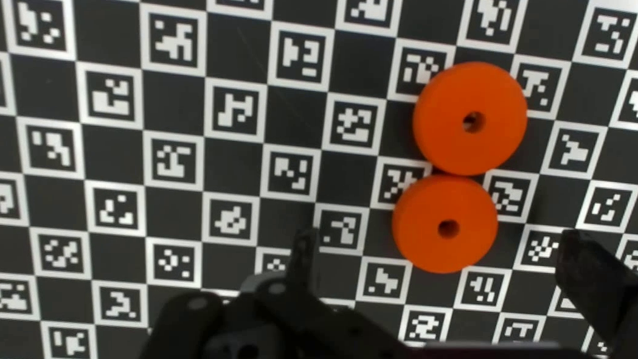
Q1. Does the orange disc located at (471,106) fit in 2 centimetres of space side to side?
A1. No

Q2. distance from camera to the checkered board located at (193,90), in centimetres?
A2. 14.7

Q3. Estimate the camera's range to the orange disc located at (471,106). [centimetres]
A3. 14.2

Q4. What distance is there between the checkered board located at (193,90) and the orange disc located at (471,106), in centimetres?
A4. 9.1

